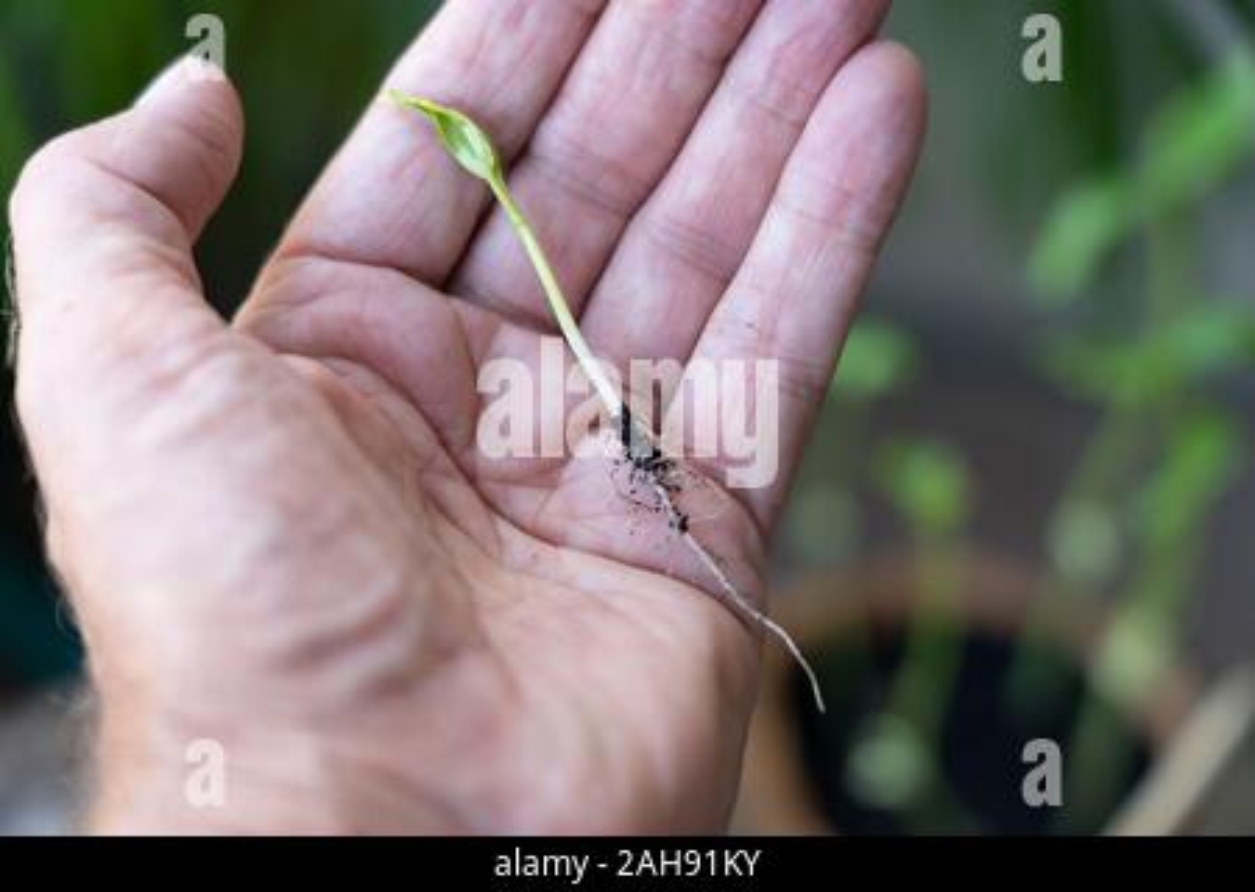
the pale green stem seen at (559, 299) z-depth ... 11.0 inches
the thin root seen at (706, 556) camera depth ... 10.5 inches
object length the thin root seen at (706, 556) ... 1.8 inches
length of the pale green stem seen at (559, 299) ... 1.4 inches
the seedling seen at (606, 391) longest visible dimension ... 3.8 inches
